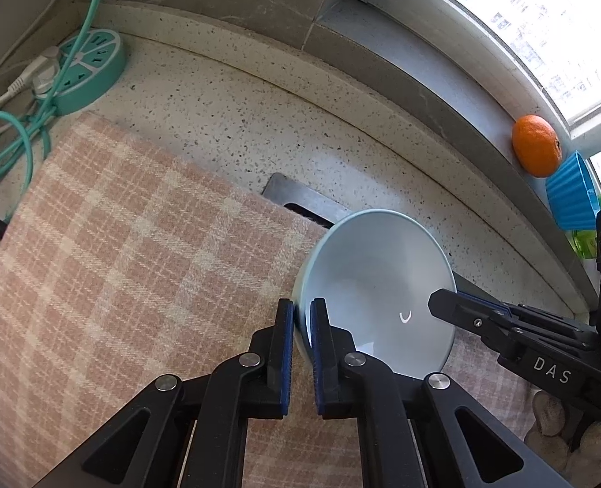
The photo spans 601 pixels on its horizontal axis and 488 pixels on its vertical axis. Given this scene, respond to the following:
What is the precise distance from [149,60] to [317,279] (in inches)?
11.58

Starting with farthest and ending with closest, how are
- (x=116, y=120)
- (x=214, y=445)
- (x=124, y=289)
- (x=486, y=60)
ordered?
(x=486, y=60) → (x=116, y=120) → (x=124, y=289) → (x=214, y=445)

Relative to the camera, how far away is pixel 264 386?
0.07 metres

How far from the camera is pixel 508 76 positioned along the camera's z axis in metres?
0.22

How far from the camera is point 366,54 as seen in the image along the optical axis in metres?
0.20

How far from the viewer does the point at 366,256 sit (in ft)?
0.53

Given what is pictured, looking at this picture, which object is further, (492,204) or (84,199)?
(492,204)

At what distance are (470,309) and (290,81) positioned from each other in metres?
0.26

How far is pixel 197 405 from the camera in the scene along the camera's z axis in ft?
0.21

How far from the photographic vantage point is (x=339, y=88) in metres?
0.23

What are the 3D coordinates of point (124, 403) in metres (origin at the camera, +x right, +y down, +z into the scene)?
(-0.116, 0.106, 0.128)

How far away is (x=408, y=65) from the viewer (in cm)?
20.3

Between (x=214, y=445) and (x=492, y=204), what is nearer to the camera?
(x=214, y=445)

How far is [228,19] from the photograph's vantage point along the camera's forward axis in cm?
19.7

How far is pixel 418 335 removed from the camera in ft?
0.53

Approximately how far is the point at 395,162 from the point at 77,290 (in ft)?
1.04

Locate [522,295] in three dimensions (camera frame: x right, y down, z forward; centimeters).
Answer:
(34.4, 8.3, 31.3)

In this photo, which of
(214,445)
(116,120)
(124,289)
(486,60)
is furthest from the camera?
(486,60)

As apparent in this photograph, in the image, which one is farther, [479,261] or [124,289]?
[479,261]

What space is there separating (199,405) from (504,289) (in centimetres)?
39.2

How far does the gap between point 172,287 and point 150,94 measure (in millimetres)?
196

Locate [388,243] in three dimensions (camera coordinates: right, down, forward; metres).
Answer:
(0.054, 0.000, 0.162)

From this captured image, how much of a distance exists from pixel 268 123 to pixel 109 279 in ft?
0.63
